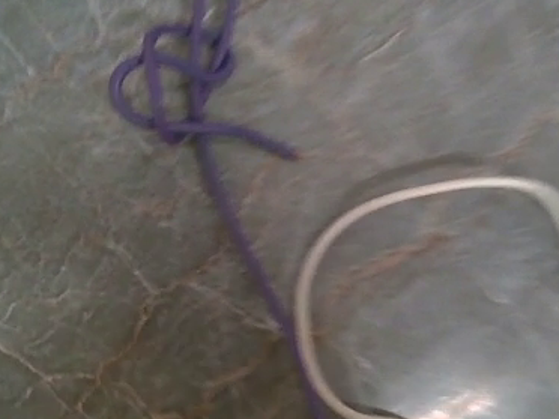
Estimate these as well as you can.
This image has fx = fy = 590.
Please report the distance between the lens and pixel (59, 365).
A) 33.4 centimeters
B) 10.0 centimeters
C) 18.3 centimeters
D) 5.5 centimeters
B)
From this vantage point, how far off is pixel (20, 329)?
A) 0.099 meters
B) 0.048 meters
A)
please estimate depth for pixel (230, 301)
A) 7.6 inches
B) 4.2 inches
B)
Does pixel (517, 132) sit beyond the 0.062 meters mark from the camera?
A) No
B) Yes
B)
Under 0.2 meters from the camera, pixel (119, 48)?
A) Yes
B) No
A)
